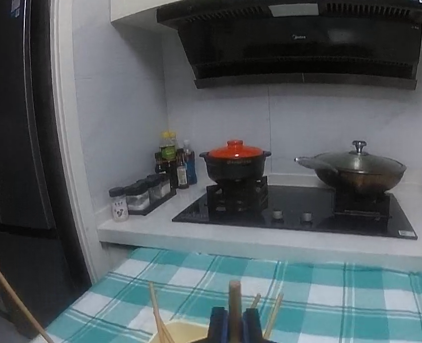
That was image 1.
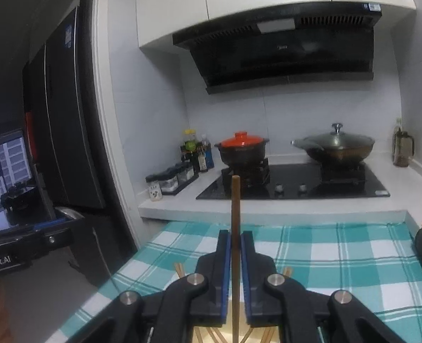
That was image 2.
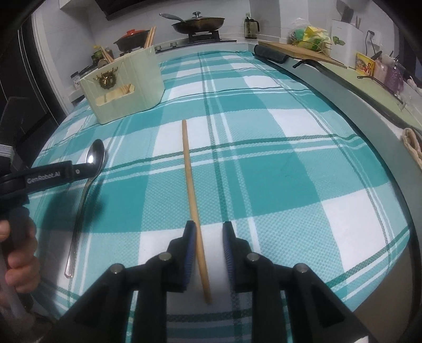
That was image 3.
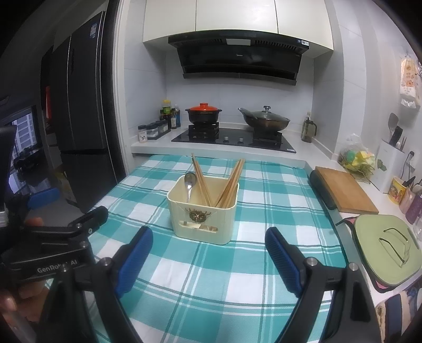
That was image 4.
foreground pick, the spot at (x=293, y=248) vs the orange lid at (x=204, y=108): spot at (x=293, y=248)
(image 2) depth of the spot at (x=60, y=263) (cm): 181
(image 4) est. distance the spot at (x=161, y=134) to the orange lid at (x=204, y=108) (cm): 36
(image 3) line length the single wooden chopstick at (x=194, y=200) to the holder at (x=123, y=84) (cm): 26
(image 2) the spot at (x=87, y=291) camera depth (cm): 142
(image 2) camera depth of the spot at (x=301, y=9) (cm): 59
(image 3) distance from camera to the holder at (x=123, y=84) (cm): 23
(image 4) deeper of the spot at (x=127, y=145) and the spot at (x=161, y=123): spot at (x=161, y=123)
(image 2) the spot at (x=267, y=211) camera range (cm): 68
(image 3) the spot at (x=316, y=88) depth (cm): 26
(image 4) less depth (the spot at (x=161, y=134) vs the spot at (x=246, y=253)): spot at (x=246, y=253)
